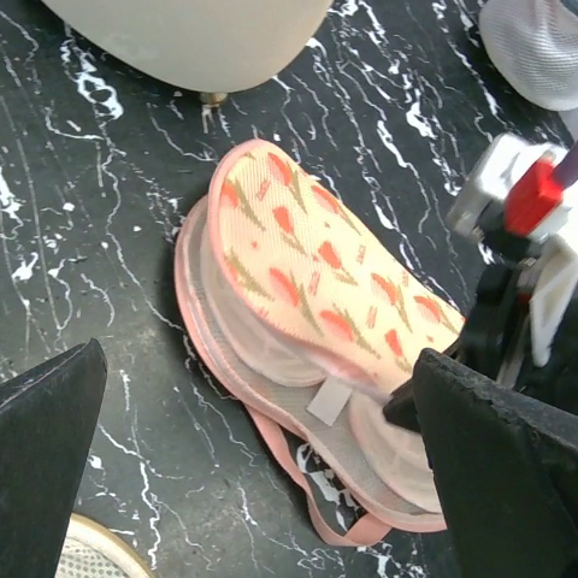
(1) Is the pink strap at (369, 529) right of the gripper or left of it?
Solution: Right.
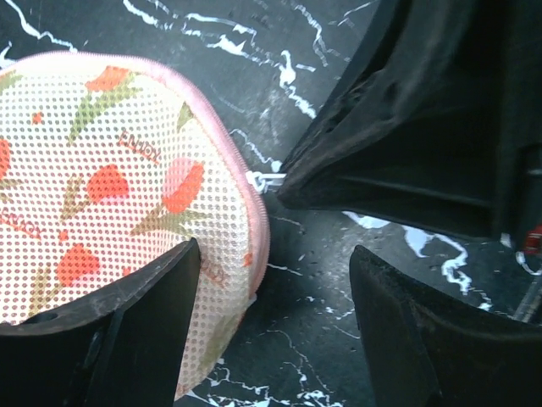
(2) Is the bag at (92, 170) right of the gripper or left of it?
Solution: Left.
